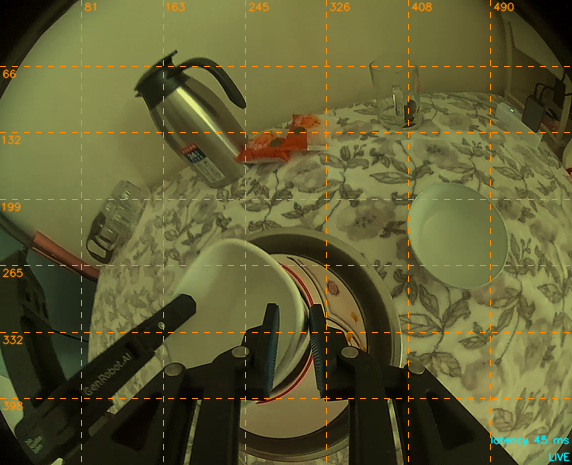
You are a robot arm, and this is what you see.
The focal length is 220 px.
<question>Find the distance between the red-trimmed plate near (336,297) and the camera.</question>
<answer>Approximately 187 millimeters.</answer>
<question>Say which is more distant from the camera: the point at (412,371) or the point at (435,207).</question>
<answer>The point at (435,207).</answer>
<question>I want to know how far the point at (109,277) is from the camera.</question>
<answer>Approximately 485 millimeters.</answer>
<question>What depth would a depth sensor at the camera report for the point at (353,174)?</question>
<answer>Approximately 295 millimeters.</answer>
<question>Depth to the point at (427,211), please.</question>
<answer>Approximately 197 millimeters.</answer>
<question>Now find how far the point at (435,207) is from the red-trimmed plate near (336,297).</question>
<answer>Approximately 145 millimeters.</answer>
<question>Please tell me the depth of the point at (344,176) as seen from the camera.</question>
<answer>Approximately 299 millimeters.</answer>
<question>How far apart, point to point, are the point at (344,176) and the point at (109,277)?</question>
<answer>Approximately 667 millimeters.</answer>
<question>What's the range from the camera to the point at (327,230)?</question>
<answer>Approximately 275 millimeters.</answer>
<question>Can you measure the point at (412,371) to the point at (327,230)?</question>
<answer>Approximately 224 millimeters.</answer>
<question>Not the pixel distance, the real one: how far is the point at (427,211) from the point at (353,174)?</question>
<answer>Approximately 132 millimeters.</answer>
